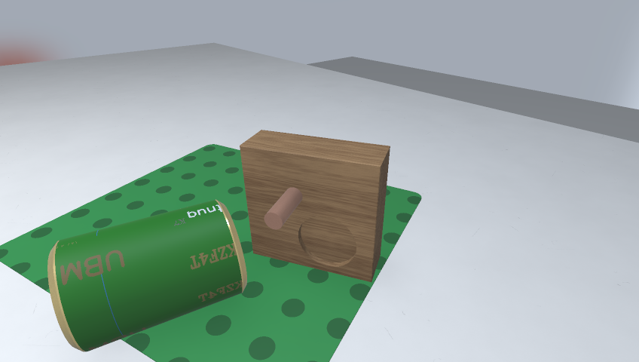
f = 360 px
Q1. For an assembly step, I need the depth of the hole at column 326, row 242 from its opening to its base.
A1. 0.5 centimeters

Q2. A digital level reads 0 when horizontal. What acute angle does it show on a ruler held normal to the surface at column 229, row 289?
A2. 17 degrees

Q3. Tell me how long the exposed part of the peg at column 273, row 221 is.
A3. 3.6 centimeters

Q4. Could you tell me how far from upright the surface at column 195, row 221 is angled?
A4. 76 degrees

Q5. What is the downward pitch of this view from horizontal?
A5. 29 degrees

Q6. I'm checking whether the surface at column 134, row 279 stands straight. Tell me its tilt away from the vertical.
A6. 34 degrees

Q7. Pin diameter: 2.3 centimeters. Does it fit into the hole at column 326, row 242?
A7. Yes

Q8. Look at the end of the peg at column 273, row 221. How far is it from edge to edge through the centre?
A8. 1.4 centimeters

